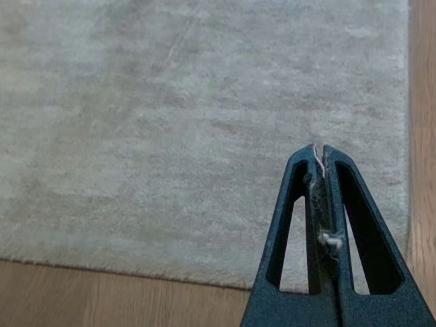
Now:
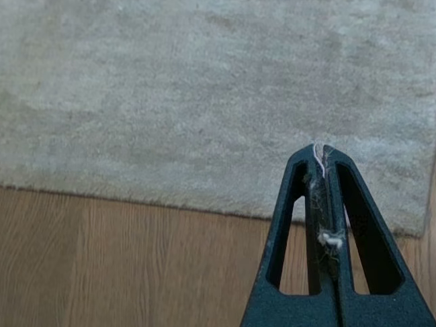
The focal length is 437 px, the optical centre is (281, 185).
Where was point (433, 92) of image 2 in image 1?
[401, 182]
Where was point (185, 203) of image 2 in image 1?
[187, 276]
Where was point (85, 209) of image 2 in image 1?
[95, 283]
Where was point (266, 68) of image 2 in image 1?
[260, 162]
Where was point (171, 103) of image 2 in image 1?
[179, 190]
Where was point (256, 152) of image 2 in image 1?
[252, 231]
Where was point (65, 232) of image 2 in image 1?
[74, 304]
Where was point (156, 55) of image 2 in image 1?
[168, 152]
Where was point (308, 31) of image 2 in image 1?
[295, 133]
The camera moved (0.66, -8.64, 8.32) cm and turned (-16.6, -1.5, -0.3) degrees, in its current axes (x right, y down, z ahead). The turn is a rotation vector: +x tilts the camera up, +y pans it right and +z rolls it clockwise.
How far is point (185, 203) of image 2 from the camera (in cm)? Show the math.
Match in image 1: (187, 276)
Lens distortion: small
With the camera's turn undone = (187, 276) rotated by (16.6, 1.5, 0.3) degrees = (200, 147)
Parallax in y = 147 - 203 = -56 px
Pixels from centre = 147 - 185 = -38 px
Depth = (focal length * move down - pixels from centre * move ahead) / parallax = (437 * (-8.64) - (-38) * 8.32) / (-56) = (-3775.68 - (-316.16)) / (-56) = -3459.52 / (-56) = 61.8 cm
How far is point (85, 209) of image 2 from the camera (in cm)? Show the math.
Match in image 1: (95, 283)
Lens distortion: small
With the camera's turn undone = (95, 283) rotated by (16.6, 1.5, 0.3) degrees = (112, 153)
Parallax in y = 153 - 209 = -56 px
Pixels from centre = 153 - 185 = -32 px
Depth = (focal length * move down - pixels from centre * move ahead) / parallax = (437 * (-8.64) - (-32) * 8.32) / (-56) = (-3775.68 - (-266.24)) / (-56) = -3509.44 / (-56) = 62.7 cm
